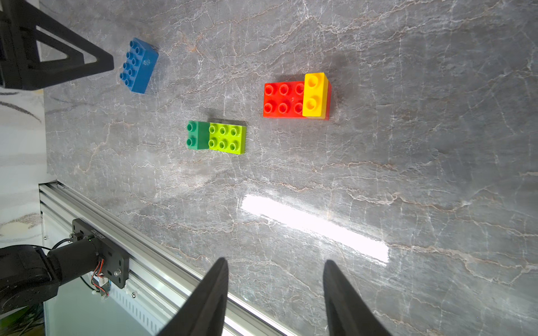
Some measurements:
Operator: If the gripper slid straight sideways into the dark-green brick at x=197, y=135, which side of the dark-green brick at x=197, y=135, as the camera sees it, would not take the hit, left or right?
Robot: Left.
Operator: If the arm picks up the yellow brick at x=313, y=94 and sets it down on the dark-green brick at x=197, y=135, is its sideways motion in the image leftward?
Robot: Yes.
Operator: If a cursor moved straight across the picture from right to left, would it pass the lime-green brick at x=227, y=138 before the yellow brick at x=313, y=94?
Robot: No.
